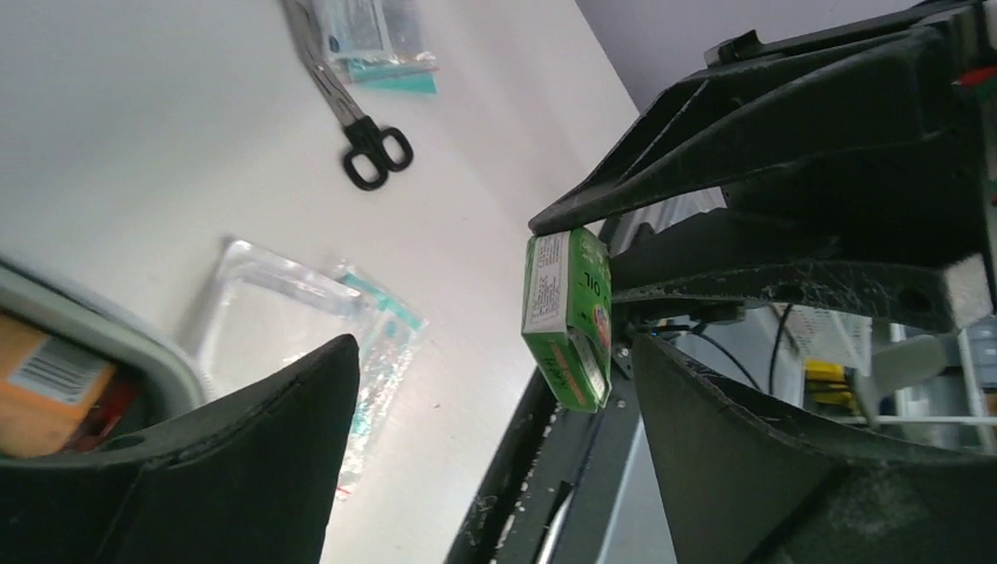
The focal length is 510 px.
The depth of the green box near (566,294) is 15.1 cm.
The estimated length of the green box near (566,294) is 5.8 cm.
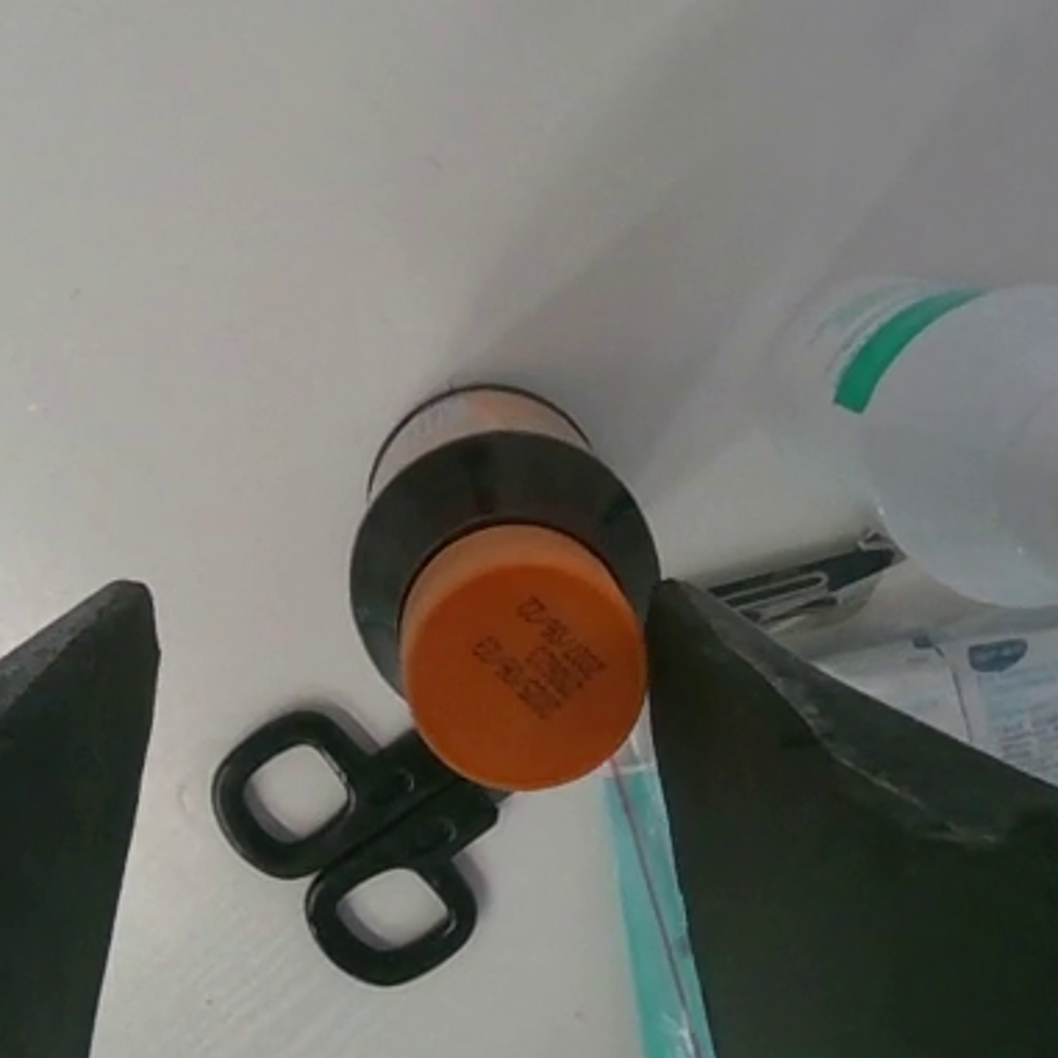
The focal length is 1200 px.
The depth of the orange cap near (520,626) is 13.5 cm.
